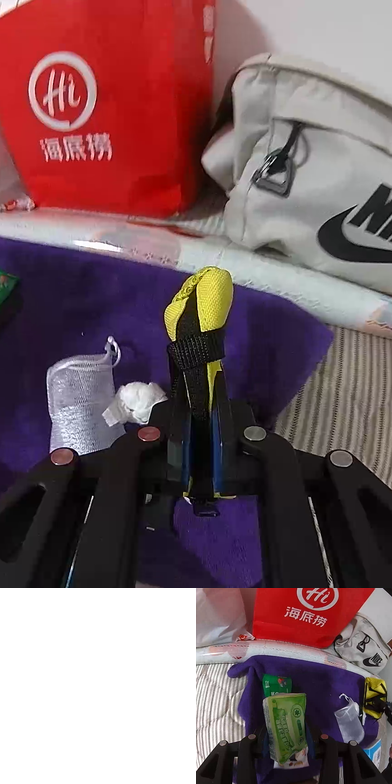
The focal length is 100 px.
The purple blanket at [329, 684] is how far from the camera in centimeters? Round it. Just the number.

23

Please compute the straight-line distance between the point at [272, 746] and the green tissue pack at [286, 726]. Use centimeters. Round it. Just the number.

3

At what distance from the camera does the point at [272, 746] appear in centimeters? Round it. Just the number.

8

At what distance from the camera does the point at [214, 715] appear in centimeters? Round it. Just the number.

12

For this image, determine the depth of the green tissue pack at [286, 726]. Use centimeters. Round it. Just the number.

9

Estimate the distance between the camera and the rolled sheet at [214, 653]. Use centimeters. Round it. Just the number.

13

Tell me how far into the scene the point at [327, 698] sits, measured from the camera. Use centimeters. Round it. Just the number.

21

